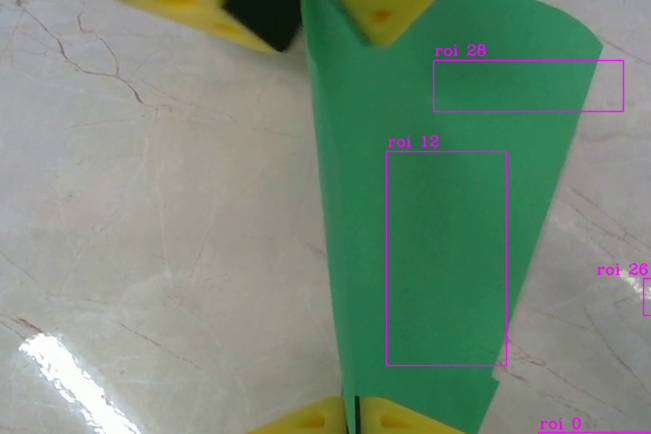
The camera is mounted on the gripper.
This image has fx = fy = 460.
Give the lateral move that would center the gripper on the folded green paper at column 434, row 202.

2.1 centimetres right

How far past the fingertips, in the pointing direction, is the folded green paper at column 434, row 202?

around 4.7 centimetres

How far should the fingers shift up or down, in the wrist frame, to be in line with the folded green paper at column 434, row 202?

3.0 centimetres up

